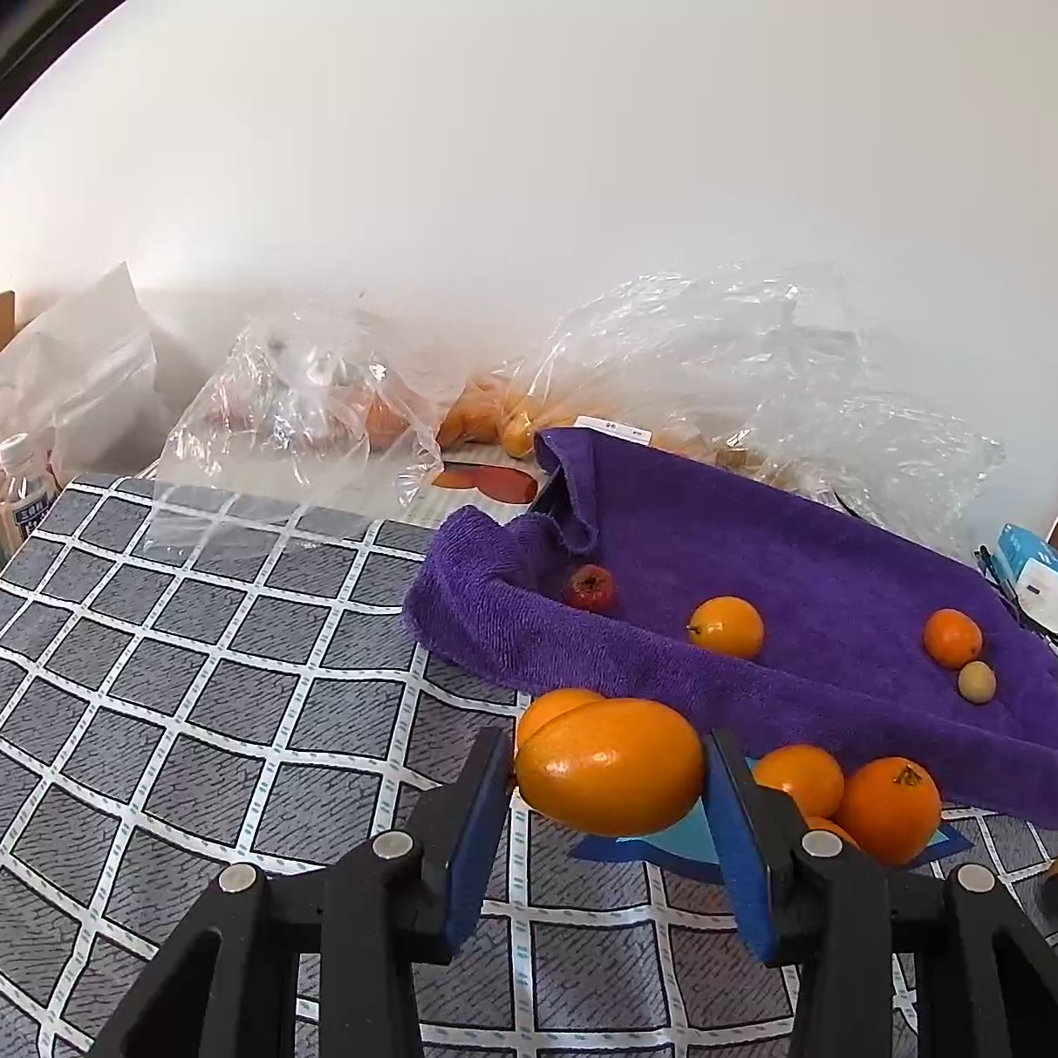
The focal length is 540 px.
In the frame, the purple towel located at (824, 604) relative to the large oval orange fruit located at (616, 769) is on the right.
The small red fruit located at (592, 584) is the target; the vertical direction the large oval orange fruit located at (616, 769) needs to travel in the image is up.
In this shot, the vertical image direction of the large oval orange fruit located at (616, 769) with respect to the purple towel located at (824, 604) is down.
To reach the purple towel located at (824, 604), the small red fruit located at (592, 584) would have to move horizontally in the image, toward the right.
